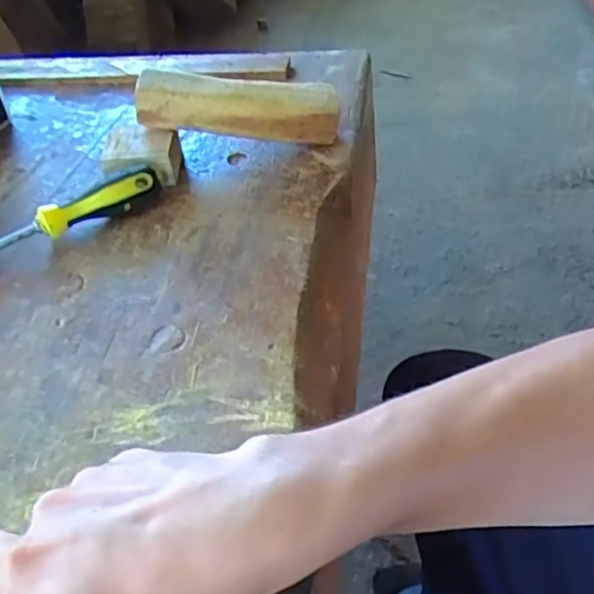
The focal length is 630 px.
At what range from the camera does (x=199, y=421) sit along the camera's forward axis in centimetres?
37.8

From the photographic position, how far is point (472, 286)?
1408mm

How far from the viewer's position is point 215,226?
50.9 centimetres

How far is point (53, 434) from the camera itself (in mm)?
381

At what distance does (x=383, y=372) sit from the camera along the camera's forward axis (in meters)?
1.281

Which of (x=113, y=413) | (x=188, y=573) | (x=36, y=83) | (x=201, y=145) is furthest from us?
(x=36, y=83)

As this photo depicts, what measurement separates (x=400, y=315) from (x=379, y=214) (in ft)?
1.077

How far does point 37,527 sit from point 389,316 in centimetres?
113.8

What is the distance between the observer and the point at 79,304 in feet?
1.511

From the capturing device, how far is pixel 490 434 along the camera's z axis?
0.258 metres

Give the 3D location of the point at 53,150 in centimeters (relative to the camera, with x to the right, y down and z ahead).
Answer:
(-24.0, -14.4, 62.4)

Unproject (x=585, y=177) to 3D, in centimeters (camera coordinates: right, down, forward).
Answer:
(72.4, -30.0, 159.2)

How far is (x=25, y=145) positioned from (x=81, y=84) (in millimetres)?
118

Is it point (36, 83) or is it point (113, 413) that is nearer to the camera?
point (113, 413)

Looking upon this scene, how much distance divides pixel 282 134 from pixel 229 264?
154mm

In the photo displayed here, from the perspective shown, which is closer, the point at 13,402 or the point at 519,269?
the point at 13,402

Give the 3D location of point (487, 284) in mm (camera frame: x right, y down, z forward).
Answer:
(420, -27, 1398)

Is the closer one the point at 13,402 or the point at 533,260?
the point at 13,402

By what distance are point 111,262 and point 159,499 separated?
0.943 ft

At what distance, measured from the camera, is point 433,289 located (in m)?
1.417

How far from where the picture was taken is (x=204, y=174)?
571mm

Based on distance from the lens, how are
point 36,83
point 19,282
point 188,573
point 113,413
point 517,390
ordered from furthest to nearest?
1. point 36,83
2. point 19,282
3. point 113,413
4. point 517,390
5. point 188,573

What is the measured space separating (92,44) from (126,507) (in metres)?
1.943
